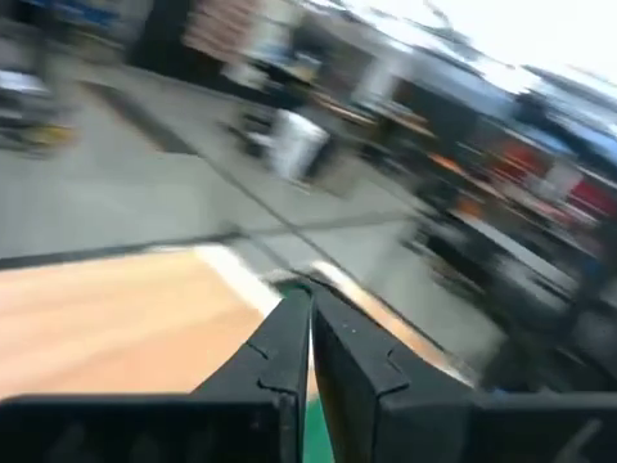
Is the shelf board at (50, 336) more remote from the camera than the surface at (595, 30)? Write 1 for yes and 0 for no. 0
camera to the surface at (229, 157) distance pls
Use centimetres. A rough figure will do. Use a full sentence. The depth of the surface at (229, 157) is 406 centimetres.
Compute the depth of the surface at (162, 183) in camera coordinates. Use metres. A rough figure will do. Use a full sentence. The depth of the surface at (162, 183) is 2.86 metres.
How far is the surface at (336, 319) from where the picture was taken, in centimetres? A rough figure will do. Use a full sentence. Measured from the camera, the surface at (336, 319) is 9 centimetres away.
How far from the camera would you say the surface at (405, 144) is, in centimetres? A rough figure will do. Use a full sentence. The range from the camera to the surface at (405, 144) is 452 centimetres.
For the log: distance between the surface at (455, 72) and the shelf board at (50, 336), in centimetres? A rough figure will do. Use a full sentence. The shelf board at (50, 336) lies at a distance from the surface at (455, 72) of about 457 centimetres.
